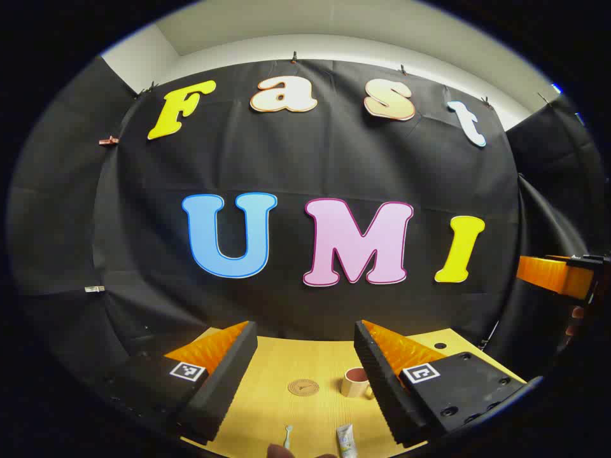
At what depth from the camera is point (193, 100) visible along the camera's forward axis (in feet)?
1.960

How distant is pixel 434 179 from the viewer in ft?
1.903

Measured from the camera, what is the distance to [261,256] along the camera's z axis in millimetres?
629

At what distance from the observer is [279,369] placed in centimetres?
52.4

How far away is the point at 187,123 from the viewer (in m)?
0.597

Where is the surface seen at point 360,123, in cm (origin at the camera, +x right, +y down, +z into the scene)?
(18.6, -41.4, 59.4)

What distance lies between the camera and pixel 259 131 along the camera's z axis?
1.973ft

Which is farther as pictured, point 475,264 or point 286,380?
point 475,264

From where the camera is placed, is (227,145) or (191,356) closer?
(191,356)

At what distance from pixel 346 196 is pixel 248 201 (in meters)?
0.303

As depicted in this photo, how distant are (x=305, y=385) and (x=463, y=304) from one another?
74.2 cm

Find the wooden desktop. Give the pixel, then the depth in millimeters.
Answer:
(277, 362), 566 millimeters

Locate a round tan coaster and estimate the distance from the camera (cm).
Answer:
[303, 387], 43.5 cm

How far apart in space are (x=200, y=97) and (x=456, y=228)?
1163 mm

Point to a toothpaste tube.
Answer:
(346,441)

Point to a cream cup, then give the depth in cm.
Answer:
(356,382), 36.8 cm

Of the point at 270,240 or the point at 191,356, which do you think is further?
the point at 270,240

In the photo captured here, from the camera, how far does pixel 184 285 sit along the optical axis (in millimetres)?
664

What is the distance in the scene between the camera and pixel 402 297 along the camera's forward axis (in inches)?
25.41

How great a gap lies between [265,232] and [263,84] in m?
0.649

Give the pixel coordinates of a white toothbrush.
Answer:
(287, 440)

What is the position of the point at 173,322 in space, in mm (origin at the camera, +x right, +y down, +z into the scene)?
(-570, 451, 650)
